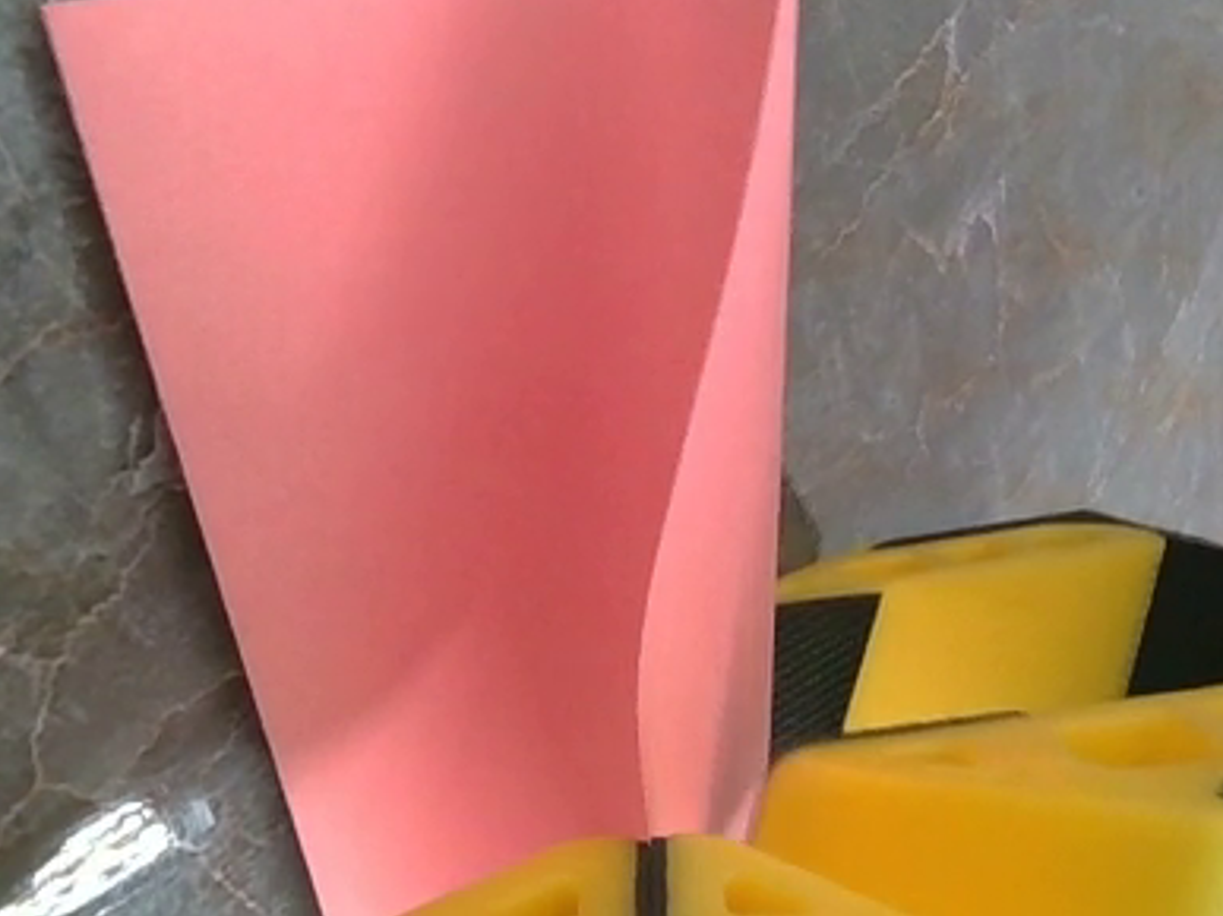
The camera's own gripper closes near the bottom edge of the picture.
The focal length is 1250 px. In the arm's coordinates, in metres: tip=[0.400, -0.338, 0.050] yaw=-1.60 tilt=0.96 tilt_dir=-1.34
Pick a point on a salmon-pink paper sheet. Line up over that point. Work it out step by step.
Salmon-pink paper sheet: pixel (447, 206)
Spot straight below the gripper: (373, 782)
Error right in the picture ≈ 0.013 m
Error up in the picture ≈ 0.050 m
Picture right, in the arm's axes = (cos(yaw), sin(yaw)) = (cos(-1.60), sin(-1.60)) = (-0.029, -1.000)
Picture up, in the arm's axes = (-sin(yaw), cos(yaw)) = (1.000, -0.029)
Move = error right × picture right + error up × picture up = 0.013 × (-0.029, -1.000) + 0.050 × (1.000, -0.029) = (0.050, -0.014) m
Target = tip + move = (0.400, -0.338) + (0.050, -0.014) = (0.450, -0.352) m
Distance to move = √(0.050² + (-0.014)²) = 0.052 m
Lined up before moving (within 0.02 m)? 0.052 ≥ 0.02, so no
